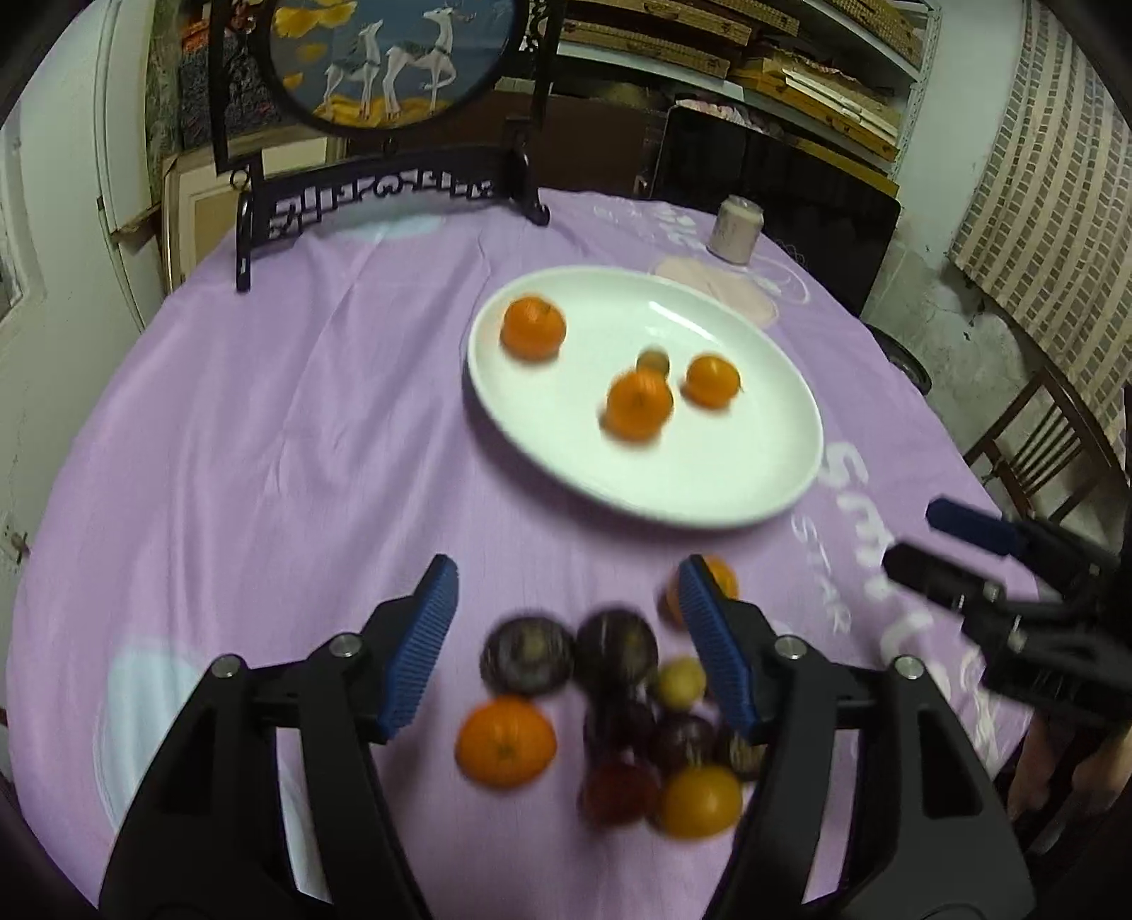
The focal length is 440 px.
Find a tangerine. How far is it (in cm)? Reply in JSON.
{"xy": [532, 330], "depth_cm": 27.9}
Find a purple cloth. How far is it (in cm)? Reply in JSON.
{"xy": [273, 468], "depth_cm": 21.1}
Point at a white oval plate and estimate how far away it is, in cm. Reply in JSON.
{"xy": [729, 468], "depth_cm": 26.9}
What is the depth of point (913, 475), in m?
0.307
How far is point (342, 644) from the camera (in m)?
0.073
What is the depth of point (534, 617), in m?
0.174
